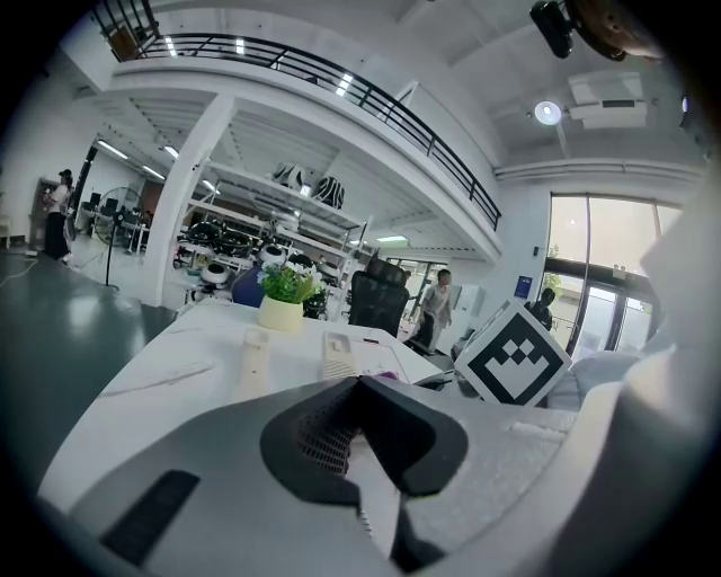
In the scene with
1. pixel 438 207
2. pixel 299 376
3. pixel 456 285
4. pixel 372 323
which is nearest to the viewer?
pixel 299 376

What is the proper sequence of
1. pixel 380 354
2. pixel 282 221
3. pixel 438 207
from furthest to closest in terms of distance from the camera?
pixel 438 207
pixel 282 221
pixel 380 354

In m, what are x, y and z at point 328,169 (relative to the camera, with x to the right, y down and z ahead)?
(-0.469, -1.905, 2.337)

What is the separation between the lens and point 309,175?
9.430 feet

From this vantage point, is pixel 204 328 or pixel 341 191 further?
pixel 341 191

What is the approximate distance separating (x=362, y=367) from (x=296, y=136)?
2.955m

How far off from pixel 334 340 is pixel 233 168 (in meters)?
1.981

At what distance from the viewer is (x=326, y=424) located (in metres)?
0.082

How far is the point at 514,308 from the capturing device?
9.7cm

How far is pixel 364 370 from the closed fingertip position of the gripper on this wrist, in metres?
0.186

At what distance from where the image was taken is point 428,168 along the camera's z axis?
73.66 inches

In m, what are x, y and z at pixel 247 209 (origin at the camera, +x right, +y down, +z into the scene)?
(-3.940, -2.894, 5.100)

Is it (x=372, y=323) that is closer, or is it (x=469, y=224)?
(x=372, y=323)

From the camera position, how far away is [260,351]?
25.3 centimetres

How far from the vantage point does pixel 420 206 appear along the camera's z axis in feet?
9.382

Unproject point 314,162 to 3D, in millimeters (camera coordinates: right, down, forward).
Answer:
(-735, -2167, 2453)

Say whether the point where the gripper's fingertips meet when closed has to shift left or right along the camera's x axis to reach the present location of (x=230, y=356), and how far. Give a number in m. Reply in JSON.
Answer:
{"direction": "left", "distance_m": 0.231}

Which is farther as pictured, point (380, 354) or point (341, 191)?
point (341, 191)

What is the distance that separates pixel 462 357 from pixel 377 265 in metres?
1.226

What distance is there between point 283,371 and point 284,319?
0.580ft

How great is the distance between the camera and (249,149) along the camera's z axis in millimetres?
2266

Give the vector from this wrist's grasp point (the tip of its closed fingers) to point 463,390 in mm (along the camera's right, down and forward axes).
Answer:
(79, 30, 6)

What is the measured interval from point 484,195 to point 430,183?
6.354 feet

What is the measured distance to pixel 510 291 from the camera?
9.292ft

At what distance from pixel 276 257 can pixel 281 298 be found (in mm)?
1461

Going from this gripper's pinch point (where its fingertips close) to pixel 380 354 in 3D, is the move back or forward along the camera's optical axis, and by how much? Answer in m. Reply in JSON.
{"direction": "forward", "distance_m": 0.225}

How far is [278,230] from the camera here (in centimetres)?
150.7
